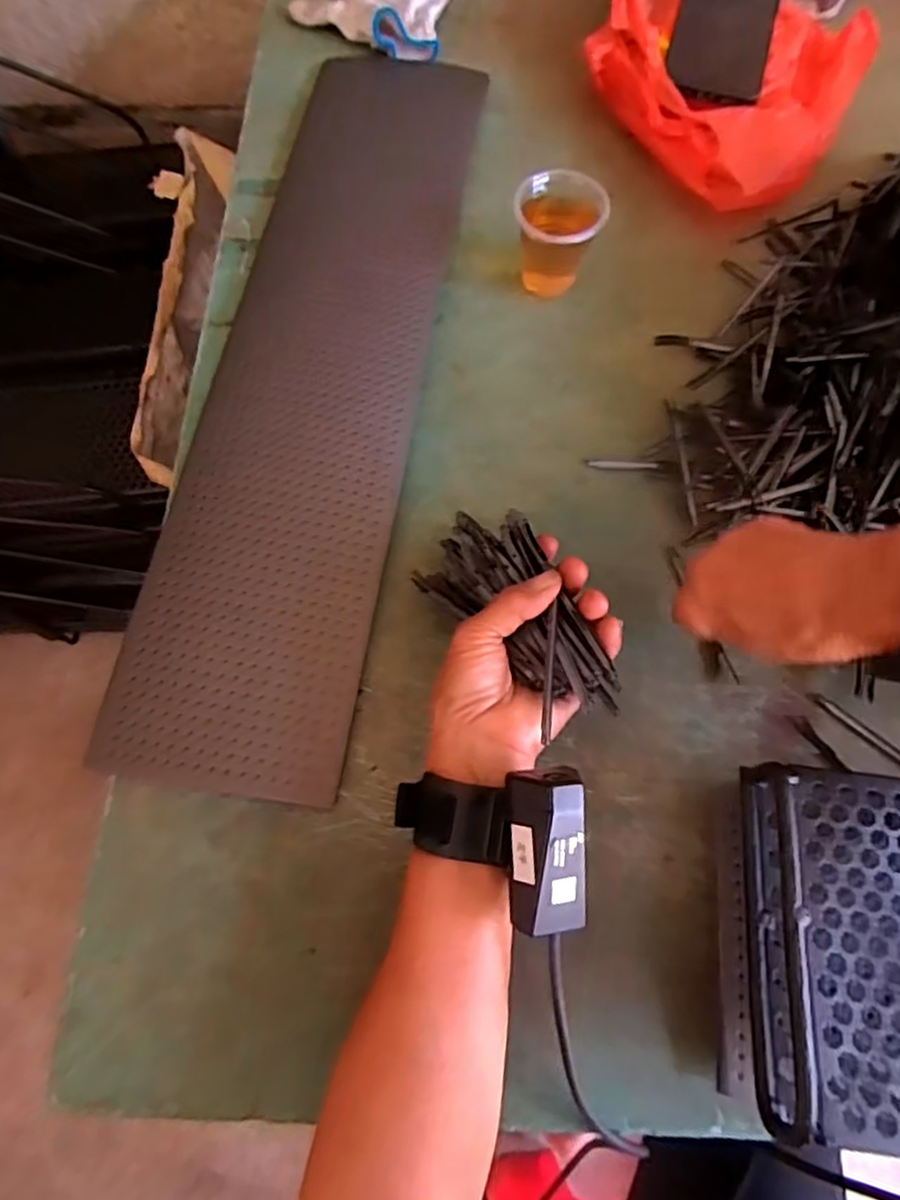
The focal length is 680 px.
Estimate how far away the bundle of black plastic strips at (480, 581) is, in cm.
36.9
